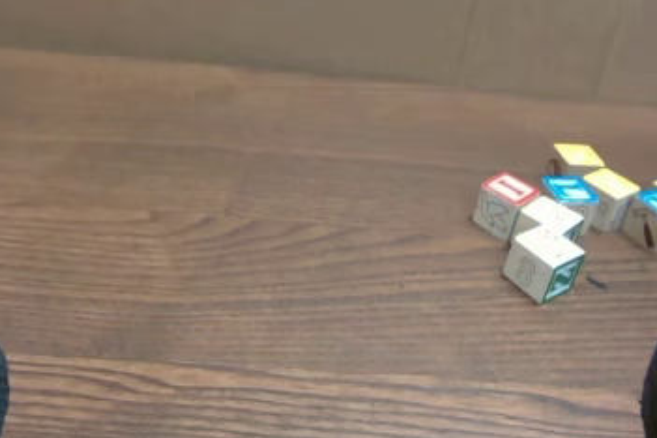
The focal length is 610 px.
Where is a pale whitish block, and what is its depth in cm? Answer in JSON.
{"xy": [545, 257], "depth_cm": 34.9}
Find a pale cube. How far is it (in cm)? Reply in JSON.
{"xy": [508, 193], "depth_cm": 40.4}
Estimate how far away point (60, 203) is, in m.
0.40
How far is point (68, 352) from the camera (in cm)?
29.5
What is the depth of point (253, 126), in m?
0.52
